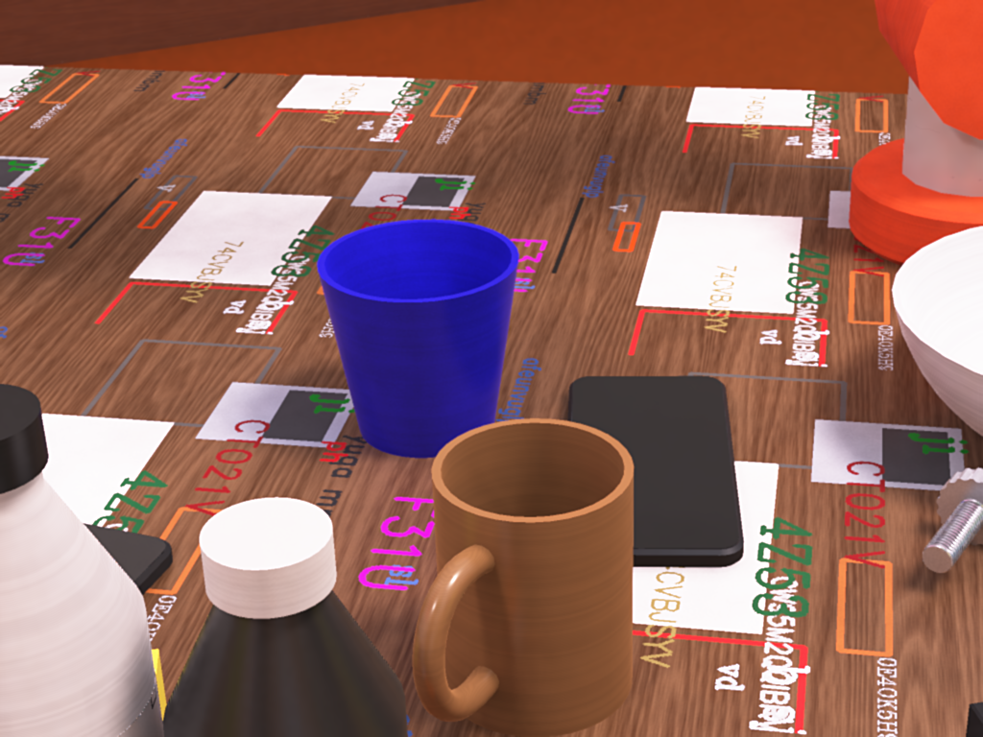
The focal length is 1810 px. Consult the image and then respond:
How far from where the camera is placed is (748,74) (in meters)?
3.624

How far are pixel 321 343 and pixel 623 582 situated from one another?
12.16 inches

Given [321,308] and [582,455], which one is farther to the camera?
[321,308]

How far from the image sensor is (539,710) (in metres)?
0.591

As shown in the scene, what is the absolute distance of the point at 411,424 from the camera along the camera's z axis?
75.0 centimetres

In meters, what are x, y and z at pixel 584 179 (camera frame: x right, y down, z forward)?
(0.053, -0.108, 1.033)

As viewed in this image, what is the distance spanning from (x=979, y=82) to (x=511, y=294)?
0.897ft

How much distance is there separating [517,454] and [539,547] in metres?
0.063

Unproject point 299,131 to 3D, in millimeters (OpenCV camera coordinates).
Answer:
(-119, -147, 1118)

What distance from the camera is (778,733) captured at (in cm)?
59.4

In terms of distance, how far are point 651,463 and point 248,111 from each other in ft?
1.694

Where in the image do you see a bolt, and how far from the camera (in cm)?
(956, 520), 66.8 cm

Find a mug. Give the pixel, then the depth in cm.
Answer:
[529, 580], 56.8 cm

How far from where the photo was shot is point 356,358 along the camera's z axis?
74.2cm

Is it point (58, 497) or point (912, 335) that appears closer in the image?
point (58, 497)

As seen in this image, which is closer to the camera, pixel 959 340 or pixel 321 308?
pixel 959 340

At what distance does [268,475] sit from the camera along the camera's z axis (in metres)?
0.752

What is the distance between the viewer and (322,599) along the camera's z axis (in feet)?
1.336

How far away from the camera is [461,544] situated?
573 mm
